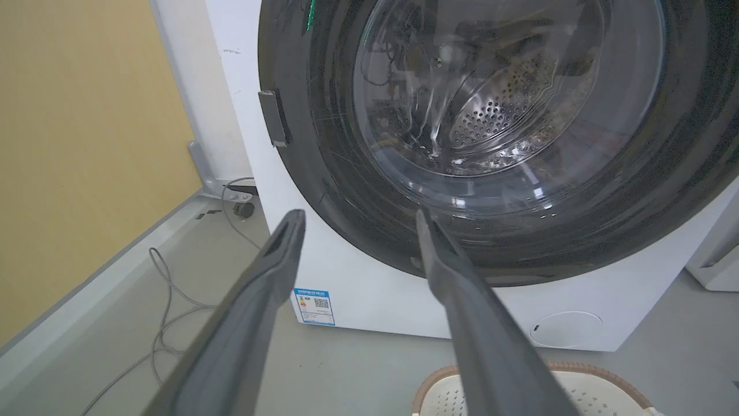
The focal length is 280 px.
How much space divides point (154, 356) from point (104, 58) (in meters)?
0.71

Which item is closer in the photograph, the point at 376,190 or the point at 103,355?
the point at 376,190

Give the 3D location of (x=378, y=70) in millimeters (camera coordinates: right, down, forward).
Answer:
(14, -146, 316)

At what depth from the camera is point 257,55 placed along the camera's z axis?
28.4 centimetres

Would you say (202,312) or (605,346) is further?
(202,312)

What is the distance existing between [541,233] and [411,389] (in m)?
0.35

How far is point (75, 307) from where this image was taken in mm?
675

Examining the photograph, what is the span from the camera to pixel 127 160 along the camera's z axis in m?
0.75

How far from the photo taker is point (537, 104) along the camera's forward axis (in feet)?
1.08

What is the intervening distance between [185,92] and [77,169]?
1.313 feet

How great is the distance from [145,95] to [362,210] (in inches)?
31.50

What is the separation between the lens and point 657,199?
285 millimetres

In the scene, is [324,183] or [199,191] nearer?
[324,183]

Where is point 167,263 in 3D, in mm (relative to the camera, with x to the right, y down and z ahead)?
(-588, 188, 826)

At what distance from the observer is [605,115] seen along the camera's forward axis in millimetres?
308

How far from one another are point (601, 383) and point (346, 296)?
0.39m

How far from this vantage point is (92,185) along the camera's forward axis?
0.67m

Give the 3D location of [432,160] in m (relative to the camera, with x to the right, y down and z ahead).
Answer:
(0.089, -0.053, 0.379)

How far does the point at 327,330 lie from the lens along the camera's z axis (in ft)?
1.97

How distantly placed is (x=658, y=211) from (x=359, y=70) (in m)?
0.36

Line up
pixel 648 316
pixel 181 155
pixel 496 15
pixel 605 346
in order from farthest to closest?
pixel 181 155
pixel 648 316
pixel 605 346
pixel 496 15

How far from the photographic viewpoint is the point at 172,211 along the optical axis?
2.973 ft

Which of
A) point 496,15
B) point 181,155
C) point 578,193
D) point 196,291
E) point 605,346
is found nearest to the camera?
point 496,15
